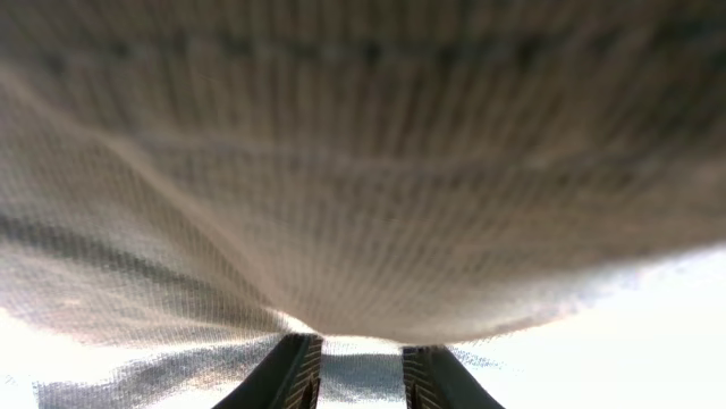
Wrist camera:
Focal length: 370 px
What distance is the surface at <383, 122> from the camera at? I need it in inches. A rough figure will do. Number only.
2
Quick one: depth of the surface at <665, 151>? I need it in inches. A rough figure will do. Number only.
2
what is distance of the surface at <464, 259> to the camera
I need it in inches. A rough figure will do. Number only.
3
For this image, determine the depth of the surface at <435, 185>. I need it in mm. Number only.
61
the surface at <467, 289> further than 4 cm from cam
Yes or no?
Yes
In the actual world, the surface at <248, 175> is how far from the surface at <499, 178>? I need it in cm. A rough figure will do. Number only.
4
